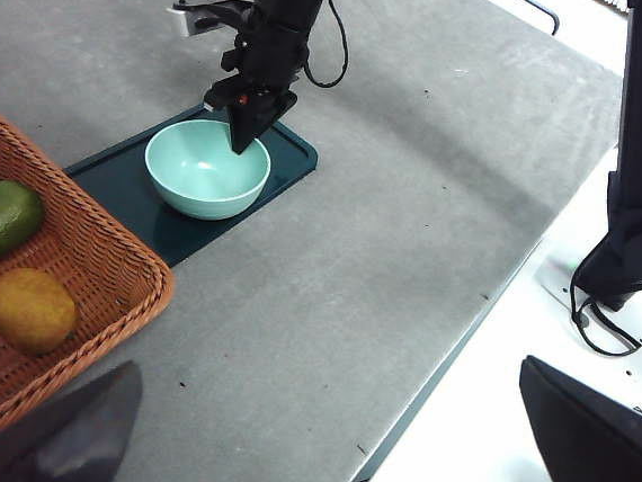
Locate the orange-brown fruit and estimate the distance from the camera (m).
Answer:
[29, 309], 0.391 m

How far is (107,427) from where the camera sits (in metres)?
0.107

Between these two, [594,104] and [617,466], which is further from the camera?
[594,104]

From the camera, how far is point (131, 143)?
0.585m

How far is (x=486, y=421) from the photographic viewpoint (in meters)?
0.460

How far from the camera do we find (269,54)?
483mm

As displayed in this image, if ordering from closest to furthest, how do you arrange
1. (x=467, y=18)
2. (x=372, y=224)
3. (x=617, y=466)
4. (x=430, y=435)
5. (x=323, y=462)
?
(x=617, y=466) → (x=323, y=462) → (x=430, y=435) → (x=372, y=224) → (x=467, y=18)

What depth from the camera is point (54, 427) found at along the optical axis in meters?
0.091

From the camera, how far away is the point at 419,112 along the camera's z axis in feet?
2.399

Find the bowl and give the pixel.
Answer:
(206, 168)

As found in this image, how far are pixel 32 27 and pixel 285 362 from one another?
56.8 centimetres

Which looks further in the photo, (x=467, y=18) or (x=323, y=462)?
(x=467, y=18)

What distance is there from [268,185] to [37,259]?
0.792 feet

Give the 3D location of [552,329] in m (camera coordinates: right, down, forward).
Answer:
(0.244, 0.093, 0.534)

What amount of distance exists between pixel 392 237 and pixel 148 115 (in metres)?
0.326

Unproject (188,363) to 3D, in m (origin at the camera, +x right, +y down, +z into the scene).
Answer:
(-0.114, 0.106, 0.443)

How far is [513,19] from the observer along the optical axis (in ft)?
3.154

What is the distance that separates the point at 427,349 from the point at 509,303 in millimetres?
119

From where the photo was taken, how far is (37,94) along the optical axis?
61.2cm
